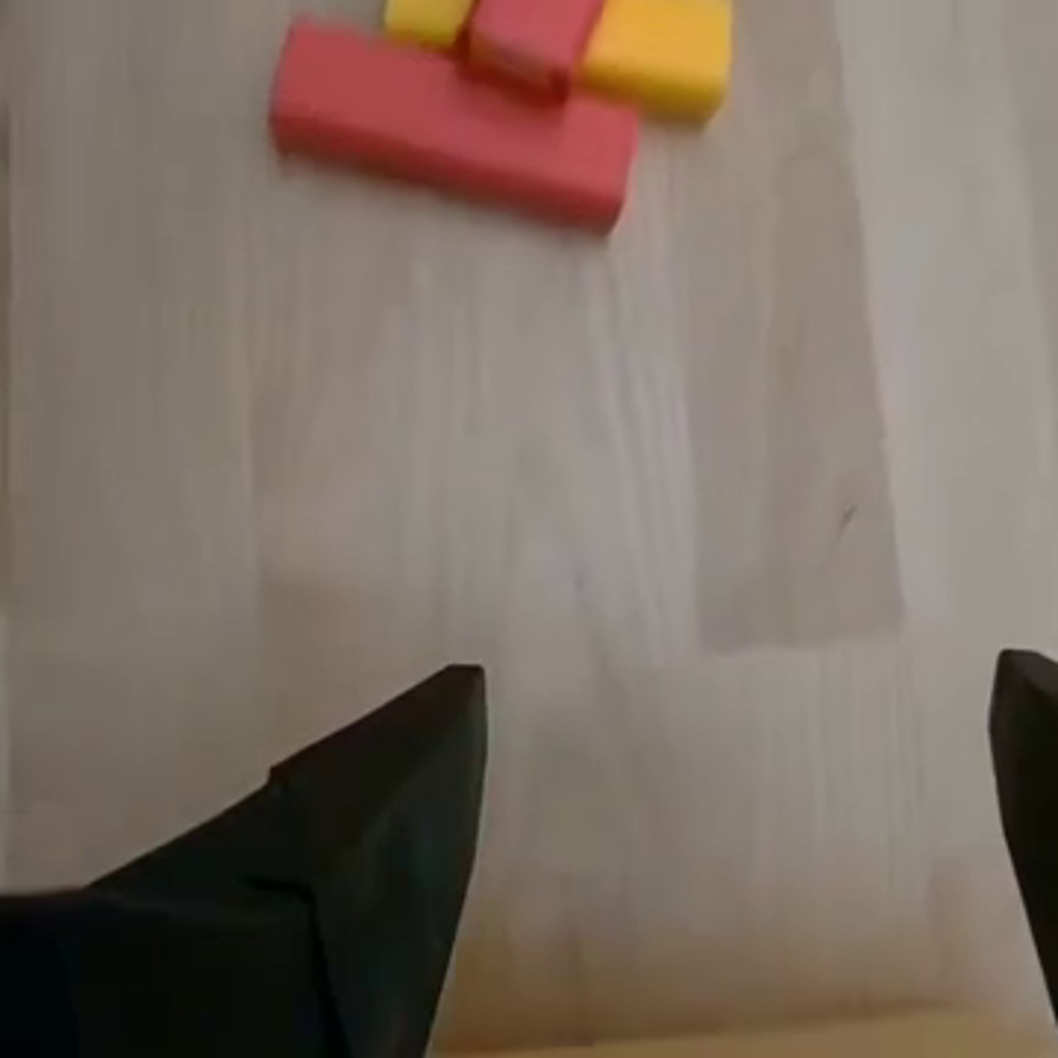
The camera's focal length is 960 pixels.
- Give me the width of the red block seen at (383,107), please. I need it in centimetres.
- roughly 2.4 centimetres
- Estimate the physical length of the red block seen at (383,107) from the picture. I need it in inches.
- roughly 2.9 inches
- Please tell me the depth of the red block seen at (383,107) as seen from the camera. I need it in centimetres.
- roughly 19.4 centimetres
